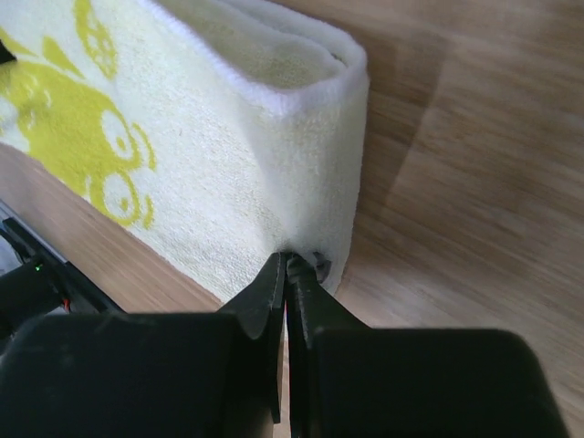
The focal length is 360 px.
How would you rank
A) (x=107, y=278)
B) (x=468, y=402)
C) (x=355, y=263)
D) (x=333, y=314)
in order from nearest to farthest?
1. (x=468, y=402)
2. (x=333, y=314)
3. (x=355, y=263)
4. (x=107, y=278)

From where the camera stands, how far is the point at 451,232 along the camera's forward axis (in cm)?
10.6

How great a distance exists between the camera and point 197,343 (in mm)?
33

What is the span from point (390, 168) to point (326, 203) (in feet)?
0.07

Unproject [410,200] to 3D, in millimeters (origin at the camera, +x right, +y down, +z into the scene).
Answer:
(36, -6, 109)

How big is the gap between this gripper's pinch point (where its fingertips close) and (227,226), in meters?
0.03

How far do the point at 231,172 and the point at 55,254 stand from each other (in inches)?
13.95

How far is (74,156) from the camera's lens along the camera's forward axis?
204mm

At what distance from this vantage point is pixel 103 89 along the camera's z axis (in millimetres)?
166

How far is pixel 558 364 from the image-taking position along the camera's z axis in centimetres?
10.6

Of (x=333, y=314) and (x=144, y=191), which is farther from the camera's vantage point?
(x=144, y=191)

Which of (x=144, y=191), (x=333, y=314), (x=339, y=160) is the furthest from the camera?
(x=144, y=191)

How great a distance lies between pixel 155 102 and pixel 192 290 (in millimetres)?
127

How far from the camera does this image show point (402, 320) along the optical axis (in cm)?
13.5

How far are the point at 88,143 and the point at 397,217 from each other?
17.0cm

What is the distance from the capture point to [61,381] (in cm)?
3.1

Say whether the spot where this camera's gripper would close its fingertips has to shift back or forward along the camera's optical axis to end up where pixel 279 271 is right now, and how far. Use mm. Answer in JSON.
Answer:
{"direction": "back", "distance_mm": 28}

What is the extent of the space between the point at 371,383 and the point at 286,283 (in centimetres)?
8.1

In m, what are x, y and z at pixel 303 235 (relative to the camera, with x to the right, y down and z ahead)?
(0.003, 0.006, 0.126)

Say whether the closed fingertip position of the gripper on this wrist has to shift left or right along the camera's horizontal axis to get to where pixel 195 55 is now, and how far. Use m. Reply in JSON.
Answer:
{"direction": "left", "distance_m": 0.029}

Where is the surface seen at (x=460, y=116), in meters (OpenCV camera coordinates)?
(0.042, -0.026, 0.090)

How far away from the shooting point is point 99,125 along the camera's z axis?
182 mm

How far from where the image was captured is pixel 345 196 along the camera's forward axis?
4.59 inches

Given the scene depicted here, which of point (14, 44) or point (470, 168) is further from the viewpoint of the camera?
point (14, 44)

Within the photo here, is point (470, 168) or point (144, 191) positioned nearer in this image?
point (470, 168)

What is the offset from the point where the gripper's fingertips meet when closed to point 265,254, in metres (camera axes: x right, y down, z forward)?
(-0.009, -0.003, 0.001)

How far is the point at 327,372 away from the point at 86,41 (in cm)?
17.8
